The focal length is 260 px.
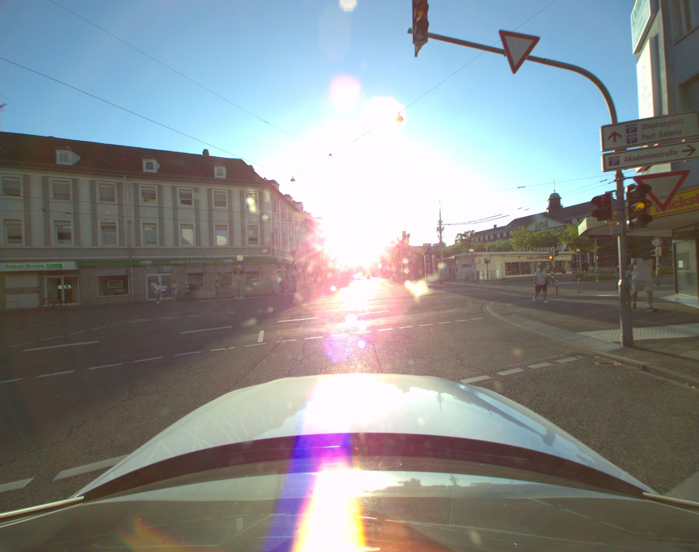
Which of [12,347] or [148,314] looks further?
[148,314]

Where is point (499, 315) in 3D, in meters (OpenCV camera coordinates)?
(5.03, 1.41, 9.07)

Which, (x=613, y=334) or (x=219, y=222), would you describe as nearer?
(x=613, y=334)

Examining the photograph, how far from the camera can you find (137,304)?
21752 mm

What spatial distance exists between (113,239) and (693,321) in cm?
3384

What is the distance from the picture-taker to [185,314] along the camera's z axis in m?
12.3

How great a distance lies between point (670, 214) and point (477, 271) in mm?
30744

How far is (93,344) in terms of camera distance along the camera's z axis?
7.21 meters

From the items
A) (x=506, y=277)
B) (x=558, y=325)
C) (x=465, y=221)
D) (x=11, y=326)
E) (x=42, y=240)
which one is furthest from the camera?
(x=506, y=277)

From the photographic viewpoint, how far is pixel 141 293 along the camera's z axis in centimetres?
2320

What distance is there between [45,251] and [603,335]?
112ft

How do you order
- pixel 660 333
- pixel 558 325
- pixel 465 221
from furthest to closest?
pixel 465 221 → pixel 558 325 → pixel 660 333

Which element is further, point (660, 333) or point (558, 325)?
point (558, 325)

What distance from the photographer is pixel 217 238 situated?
84.3 feet

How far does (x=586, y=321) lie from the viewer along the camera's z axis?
7167 millimetres

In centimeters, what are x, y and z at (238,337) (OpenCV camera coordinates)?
(-311, 166, 703)

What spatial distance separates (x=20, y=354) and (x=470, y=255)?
133 ft

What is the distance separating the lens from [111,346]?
22.4ft

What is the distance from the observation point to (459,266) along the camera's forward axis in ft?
133

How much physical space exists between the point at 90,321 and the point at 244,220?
1637 centimetres

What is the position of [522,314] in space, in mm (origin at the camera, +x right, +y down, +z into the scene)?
(5714, 1342, 8885)

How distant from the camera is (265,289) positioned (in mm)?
26904

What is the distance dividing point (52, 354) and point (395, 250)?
4732 cm
